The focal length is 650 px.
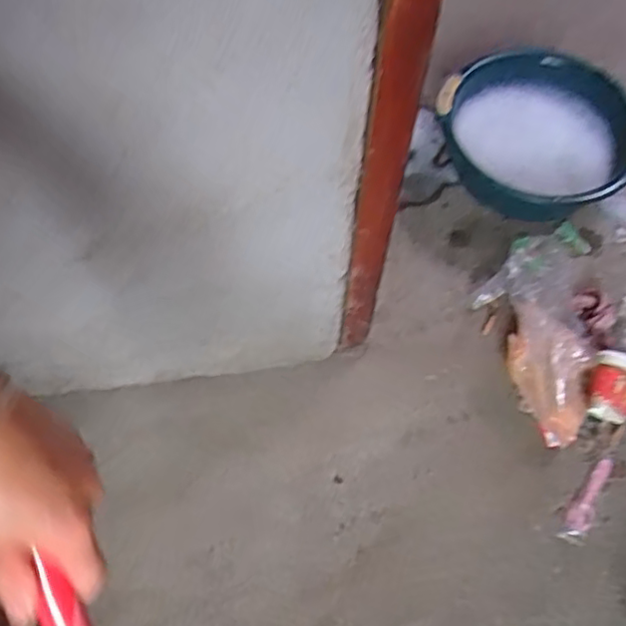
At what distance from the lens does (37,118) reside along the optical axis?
472 mm

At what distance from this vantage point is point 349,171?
580 mm

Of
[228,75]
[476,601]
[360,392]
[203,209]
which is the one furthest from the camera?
[360,392]

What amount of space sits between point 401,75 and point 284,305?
34.2 centimetres

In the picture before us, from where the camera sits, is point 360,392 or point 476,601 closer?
point 476,601

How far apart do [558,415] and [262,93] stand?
0.629 metres

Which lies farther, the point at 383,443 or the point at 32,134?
the point at 383,443

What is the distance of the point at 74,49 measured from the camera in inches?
16.89

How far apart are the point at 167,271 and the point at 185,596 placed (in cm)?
42.5

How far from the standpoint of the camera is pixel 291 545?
83.6cm

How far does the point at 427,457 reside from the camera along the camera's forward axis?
34.10 inches

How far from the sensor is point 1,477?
0.899ft

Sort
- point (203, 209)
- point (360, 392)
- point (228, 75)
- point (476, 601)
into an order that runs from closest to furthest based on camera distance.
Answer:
point (228, 75) < point (203, 209) < point (476, 601) < point (360, 392)

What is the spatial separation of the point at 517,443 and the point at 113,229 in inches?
23.51

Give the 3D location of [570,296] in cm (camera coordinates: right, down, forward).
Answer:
(36.9, -2.4, 93.2)

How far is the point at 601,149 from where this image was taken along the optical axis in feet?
3.113

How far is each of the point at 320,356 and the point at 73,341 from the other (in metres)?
0.332

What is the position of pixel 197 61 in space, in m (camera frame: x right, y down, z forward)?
(-0.080, -0.175, 0.452)

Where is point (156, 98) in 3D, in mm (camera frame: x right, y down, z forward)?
(-115, -158, 479)

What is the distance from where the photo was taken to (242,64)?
1.485 ft

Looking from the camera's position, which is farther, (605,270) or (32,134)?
(605,270)

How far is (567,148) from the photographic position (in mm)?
970

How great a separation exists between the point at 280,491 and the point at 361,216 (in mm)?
405
